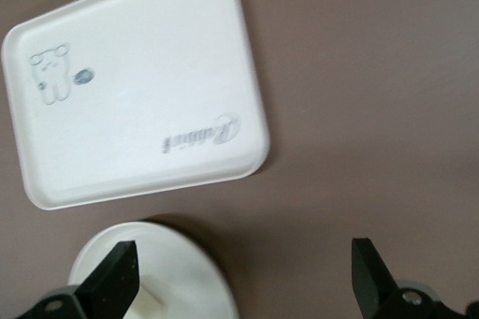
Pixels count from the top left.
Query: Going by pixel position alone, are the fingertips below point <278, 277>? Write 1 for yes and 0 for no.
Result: 0.
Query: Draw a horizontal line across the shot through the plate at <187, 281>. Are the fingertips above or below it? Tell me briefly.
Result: In the shot, the fingertips are above the plate at <187, 281>.
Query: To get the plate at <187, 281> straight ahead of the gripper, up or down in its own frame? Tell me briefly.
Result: Shift down.
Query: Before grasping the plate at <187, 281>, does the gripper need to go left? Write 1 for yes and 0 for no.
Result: 1
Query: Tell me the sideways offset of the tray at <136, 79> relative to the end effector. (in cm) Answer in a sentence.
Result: In the left-right direction, the tray at <136, 79> is displaced from the claw by 12.4 cm left.
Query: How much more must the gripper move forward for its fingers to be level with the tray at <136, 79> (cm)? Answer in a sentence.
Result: The approach-axis offset between the TCP and the tray at <136, 79> is 22.1 cm.
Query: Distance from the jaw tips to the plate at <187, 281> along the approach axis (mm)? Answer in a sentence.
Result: Projected onto the approach axis, the distance from the fingertips to the plate at <187, 281> comes to 178 mm.
